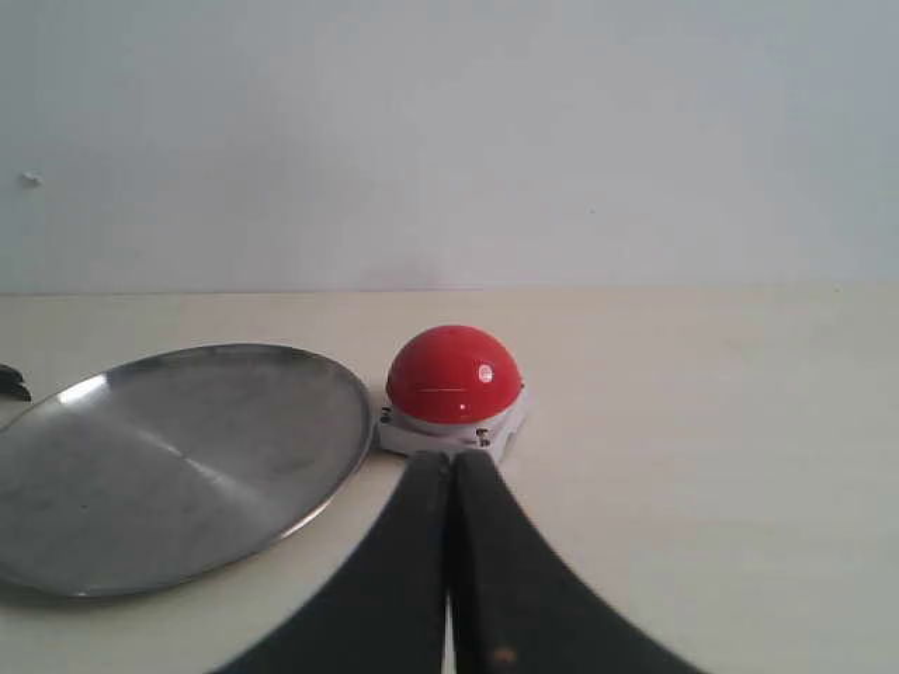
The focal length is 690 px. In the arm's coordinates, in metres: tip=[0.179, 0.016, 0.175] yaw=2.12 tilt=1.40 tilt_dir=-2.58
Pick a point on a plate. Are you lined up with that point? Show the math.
Plate: pixel (325, 492)
Spot straight below the gripper: below the image
Gap right in the image ≈ -0.086 m
Gap up in the image ≈ 0.231 m
Image right, in the arm's axes = (cos(yaw), sin(yaw)) = (cos(2.12), sin(2.12)) = (-0.522, 0.853)
Image up, in the arm's axes = (-sin(yaw), cos(yaw)) = (-0.853, -0.522)
Move = gap right × image right + gap up × image up = -0.086 × (-0.522, 0.853) + 0.231 × (-0.853, -0.522) = (-0.152, -0.194) m
Goal = tip + move = (0.179, 0.016) + (-0.152, -0.194) = (0.027, -0.178) m
Length of the move = √((-0.152)² + (-0.194)²) = 0.246 m
Lined up (within 0.02 m)? 0.246 ≥ 0.02, so no
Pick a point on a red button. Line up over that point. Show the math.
Red button: pixel (453, 374)
Spot straight below the gripper: below the image
Gap right in the image ≈ -0.003 m
Gap up in the image ≈ 0.281 m
Image right, in the arm's axes = (cos(yaw), sin(yaw)) = (cos(2.12), sin(2.12)) = (-0.522, 0.853)
Image up, in the arm's axes = (-sin(yaw), cos(yaw)) = (-0.853, -0.522)
Move = gap right × image right + gap up × image up = -0.003 × (-0.522, 0.853) + 0.281 × (-0.853, -0.522) = (-0.238, -0.149) m
Goal = tip + move = (0.179, 0.016) + (-0.238, -0.149) = (-0.059, -0.133) m
Length of the move = √((-0.238)² + (-0.149)²) = 0.281 m
Lined up before moving (within 0.02 m)? 0.281 ≥ 0.02, so no
